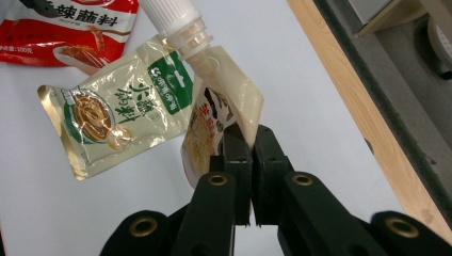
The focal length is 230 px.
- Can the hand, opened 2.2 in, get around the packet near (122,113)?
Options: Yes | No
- No
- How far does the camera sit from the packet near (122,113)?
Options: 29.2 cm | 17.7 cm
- 29.2 cm
